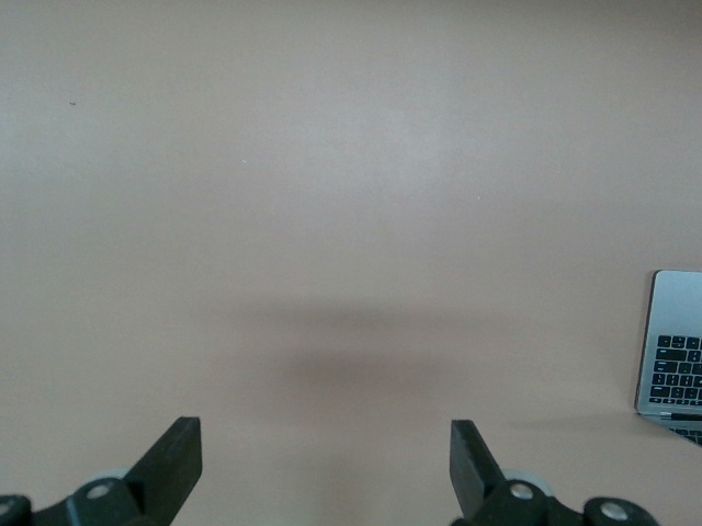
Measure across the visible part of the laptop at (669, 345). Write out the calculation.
Real span ≈ 22.9 cm
Opposite edges: (669, 271), (669, 429)
Apparent span = 429 - 271 = 158 px
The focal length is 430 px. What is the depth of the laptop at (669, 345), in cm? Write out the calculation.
Depth = focal length × real span / apparent span = 430 × 22.9 / 158 = 62.3 cm
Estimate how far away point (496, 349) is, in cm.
60.9
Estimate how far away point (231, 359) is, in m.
0.632
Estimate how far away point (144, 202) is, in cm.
61.0
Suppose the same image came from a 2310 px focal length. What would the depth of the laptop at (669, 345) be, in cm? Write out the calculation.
Depth = focal length × real span / apparent span = 2310 × 22.9 / 158 = 334.8 cm
